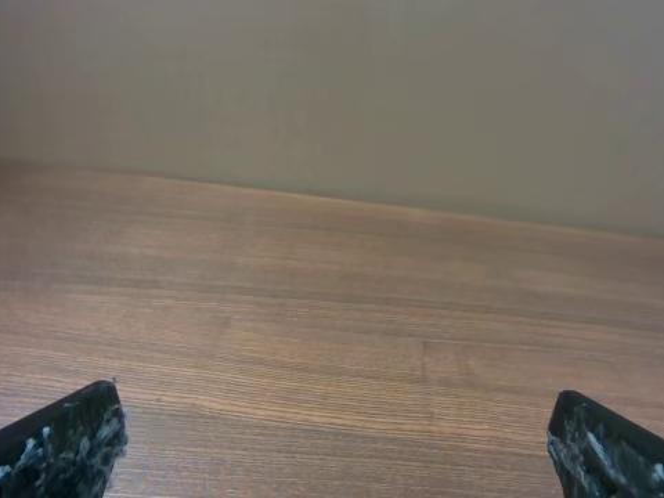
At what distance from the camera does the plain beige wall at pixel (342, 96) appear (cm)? About 57.4 centimeters.
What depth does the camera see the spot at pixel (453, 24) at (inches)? About 20.7 inches.
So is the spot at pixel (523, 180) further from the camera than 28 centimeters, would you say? Yes.
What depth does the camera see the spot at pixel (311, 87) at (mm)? About 572 millimeters.
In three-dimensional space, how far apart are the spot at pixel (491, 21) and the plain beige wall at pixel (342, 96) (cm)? About 19.7 centimeters.
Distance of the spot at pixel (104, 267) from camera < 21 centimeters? No.
